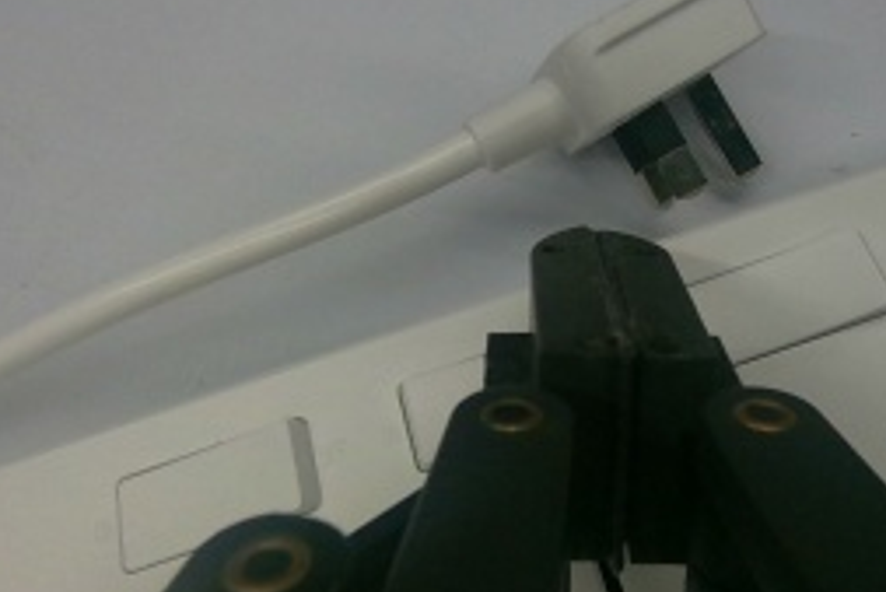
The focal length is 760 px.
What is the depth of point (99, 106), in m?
0.18
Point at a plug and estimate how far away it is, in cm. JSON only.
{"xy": [646, 54], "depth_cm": 12.3}
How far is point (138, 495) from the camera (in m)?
0.11
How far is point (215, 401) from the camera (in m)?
0.12
